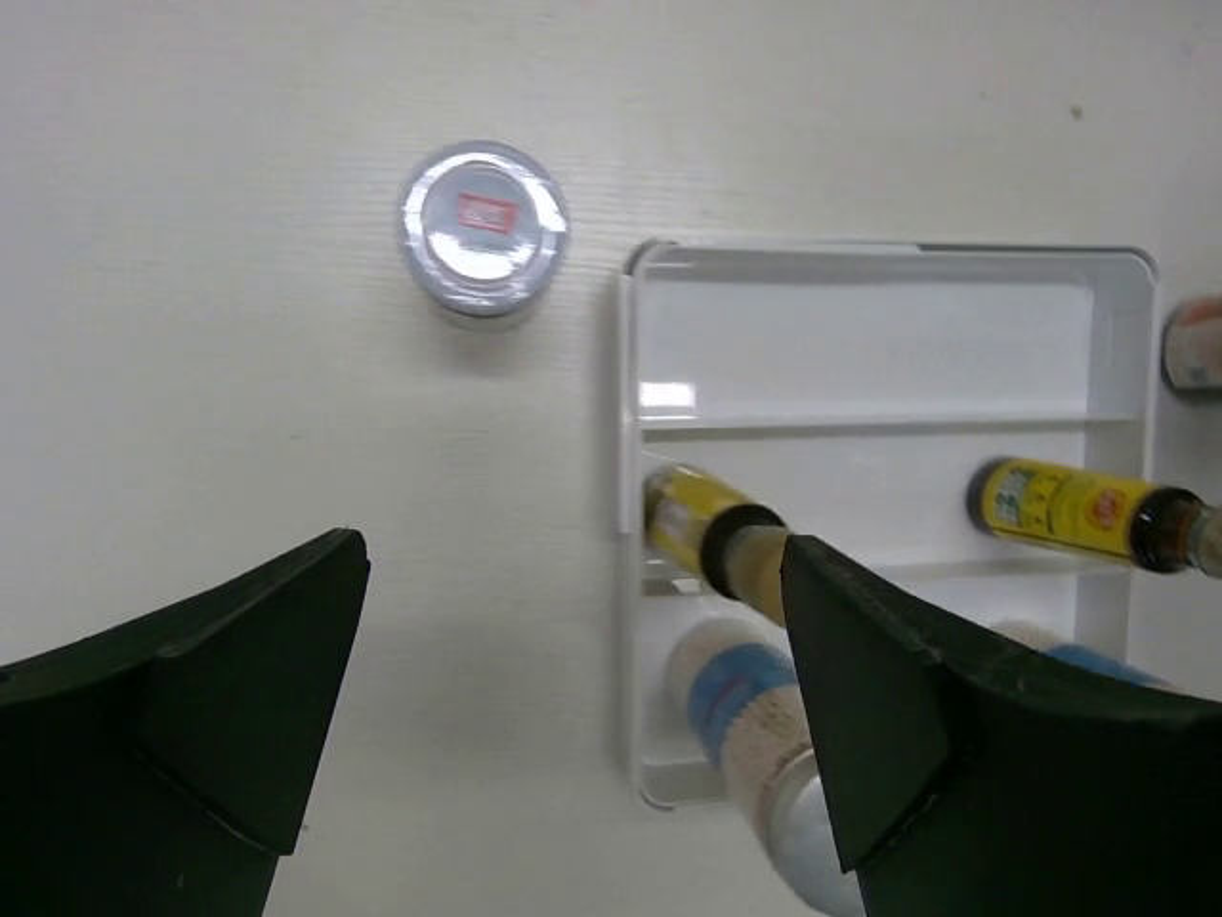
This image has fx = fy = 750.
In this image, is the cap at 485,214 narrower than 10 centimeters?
yes
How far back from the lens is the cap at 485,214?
That's 26.9 centimeters.
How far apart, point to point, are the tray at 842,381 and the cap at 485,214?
Estimated: 20.9 centimeters.
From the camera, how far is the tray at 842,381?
I'd estimate 38.6 centimeters.
